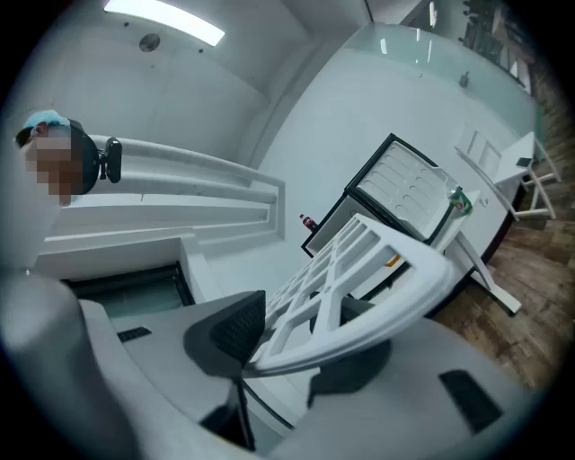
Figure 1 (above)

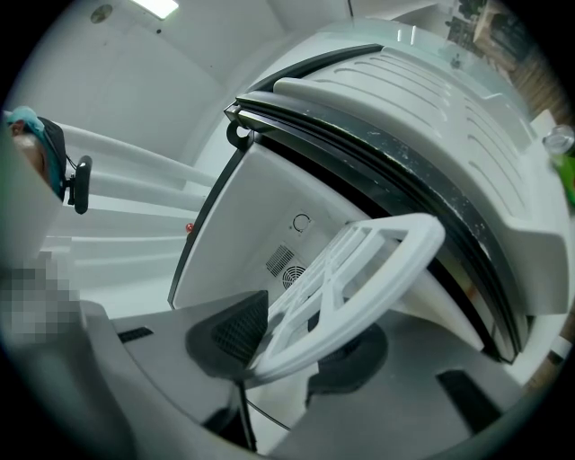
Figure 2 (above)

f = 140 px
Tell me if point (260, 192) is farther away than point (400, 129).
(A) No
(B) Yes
B
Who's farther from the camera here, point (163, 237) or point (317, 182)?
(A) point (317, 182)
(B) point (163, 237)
B
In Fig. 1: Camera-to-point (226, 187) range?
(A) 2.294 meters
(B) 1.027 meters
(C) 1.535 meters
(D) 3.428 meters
B
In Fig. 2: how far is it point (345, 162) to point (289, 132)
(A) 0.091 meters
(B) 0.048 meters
B
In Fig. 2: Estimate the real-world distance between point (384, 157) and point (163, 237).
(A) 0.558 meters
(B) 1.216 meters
B
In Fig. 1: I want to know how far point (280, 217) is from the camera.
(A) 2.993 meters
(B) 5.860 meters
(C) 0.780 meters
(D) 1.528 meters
D
